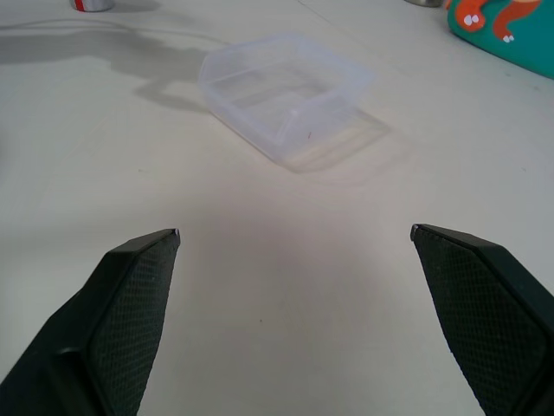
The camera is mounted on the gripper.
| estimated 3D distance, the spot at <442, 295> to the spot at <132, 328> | 73 mm. |
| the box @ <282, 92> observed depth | 349 mm. |
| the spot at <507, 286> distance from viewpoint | 64 mm. |
